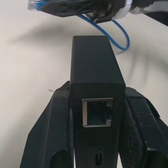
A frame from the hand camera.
The 3D distance between the surface at <42, 87> and the small black box at <94, 70> comes to 15.8 cm.
The surface at <114, 38> is at a depth of 39.3 cm.
Measured from the camera, the small black box at <94, 70> is 7.8 cm away.
The z-distance from the camera to the surface at <135, 1> is 26.9 cm.
The surface at <87, 149> sits 8.3 cm from the camera.
The estimated depth of the surface at <147, 11> from the camera is 29.8 cm.
Of the surface at <10, 139> and the surface at <42, 87>, the camera is farther from the surface at <42, 87>.
The vector from the surface at <135, 1> to the surface at <87, 149> has a length of 24.5 cm.
